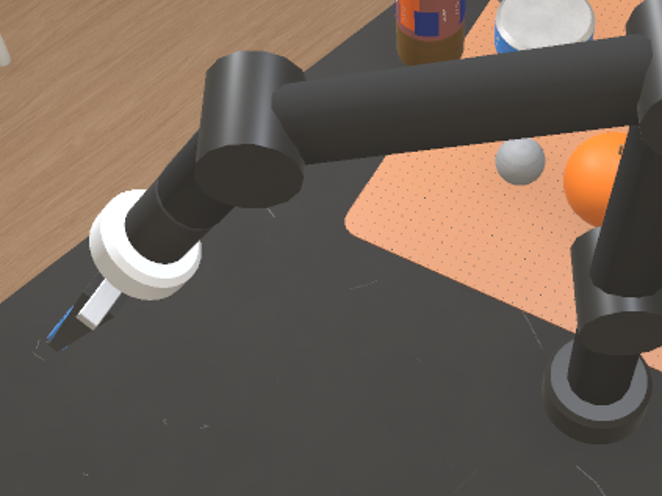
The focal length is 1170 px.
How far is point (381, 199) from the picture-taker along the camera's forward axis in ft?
3.153

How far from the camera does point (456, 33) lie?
1.001 m

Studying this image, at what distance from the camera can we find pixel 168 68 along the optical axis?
2026 mm

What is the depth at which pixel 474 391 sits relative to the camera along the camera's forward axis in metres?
0.864

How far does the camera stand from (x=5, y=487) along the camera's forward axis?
851mm

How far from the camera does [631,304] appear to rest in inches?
27.06

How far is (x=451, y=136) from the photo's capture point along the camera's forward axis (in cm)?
57.2

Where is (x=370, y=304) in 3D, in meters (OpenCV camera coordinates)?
(0.030, 0.044, 0.910)

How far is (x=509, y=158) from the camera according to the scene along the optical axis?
930mm

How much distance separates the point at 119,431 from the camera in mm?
868
